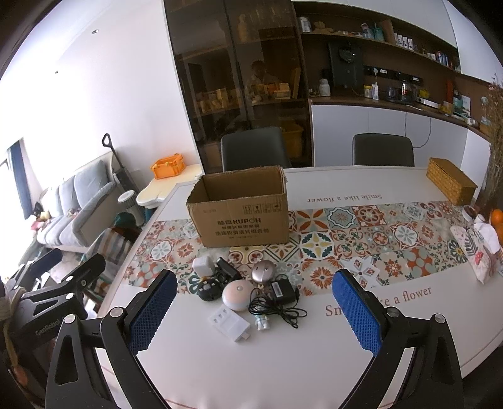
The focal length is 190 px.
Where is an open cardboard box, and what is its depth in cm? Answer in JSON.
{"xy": [242, 209], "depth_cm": 42.5}
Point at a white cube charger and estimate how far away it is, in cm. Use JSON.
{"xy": [203, 266], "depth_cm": 42.3}
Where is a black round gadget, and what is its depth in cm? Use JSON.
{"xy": [209, 291], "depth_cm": 38.5}
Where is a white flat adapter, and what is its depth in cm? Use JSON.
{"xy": [228, 322], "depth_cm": 33.3}
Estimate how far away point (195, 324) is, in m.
0.351
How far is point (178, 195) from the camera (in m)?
0.813
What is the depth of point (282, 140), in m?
1.063
